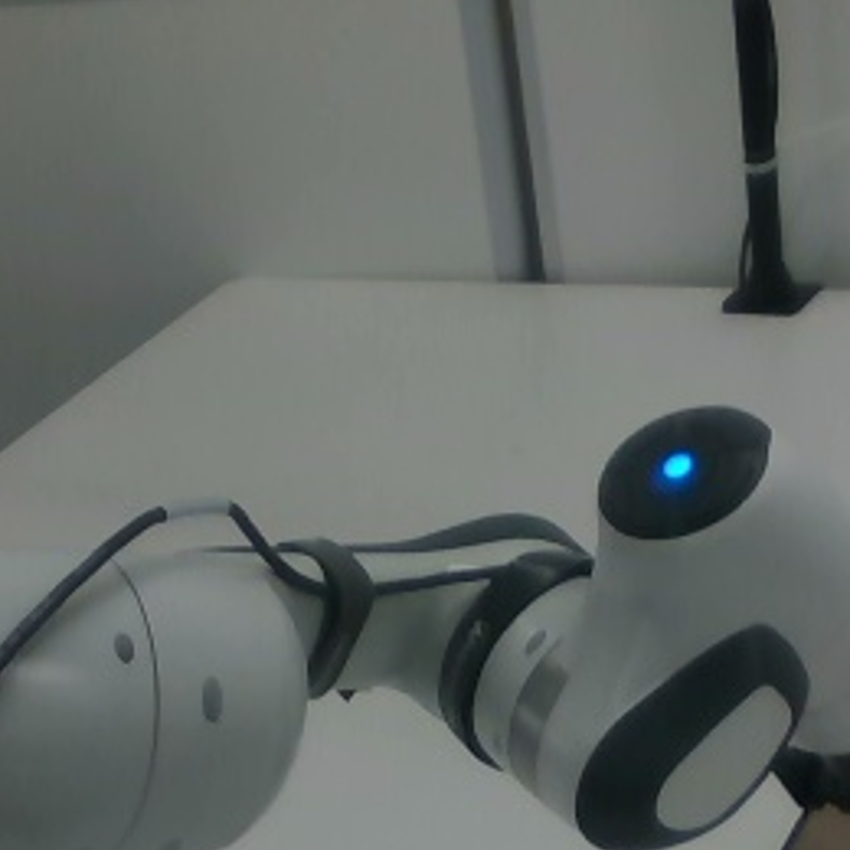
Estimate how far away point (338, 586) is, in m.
0.800
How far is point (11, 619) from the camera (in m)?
0.610
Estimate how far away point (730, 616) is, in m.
0.772
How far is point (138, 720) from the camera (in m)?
0.626
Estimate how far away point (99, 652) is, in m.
0.621
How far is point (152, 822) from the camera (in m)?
0.640
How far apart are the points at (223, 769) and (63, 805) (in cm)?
5.5
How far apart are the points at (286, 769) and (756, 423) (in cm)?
24.2
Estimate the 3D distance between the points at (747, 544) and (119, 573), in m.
0.251
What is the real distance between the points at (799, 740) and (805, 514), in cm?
14.5
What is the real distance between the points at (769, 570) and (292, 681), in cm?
21.2
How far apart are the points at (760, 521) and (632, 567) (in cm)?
5.1
